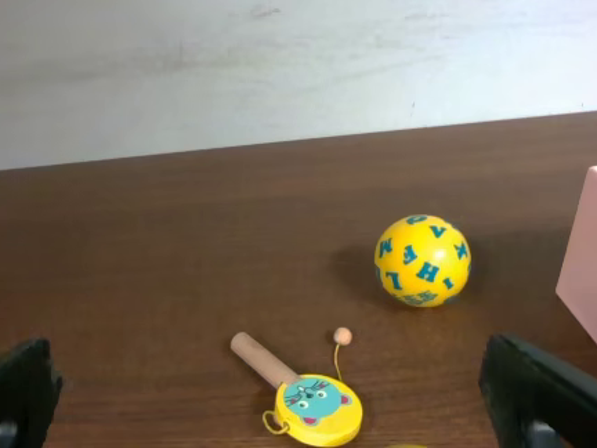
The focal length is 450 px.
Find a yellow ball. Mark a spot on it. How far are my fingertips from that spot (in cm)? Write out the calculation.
Where the fingertips would meet: pixel (270, 359), depth: about 9.5 cm
Yellow ball: pixel (420, 256), depth: about 31.4 cm
Ahead = object depth - fingertip depth = 31.4 - 9.5 = 21.9 cm
Right of the fingertips: about 10.3 cm
Down from the fingertips: about 0.6 cm
Straight-line distance = sqrt(ahead^2 + right^2 + down^2) = sqrt(21.9^2 + 10.3^2 + 0.6^2) = 24.2 cm
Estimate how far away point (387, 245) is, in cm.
33.0
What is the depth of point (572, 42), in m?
0.57
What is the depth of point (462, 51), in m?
0.58
